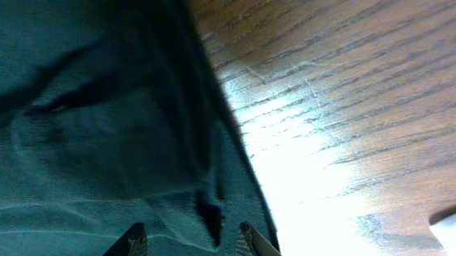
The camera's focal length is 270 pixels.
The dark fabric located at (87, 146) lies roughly 53 mm from the fingertips.
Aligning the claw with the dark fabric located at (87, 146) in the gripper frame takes 39 mm left and 29 mm up.
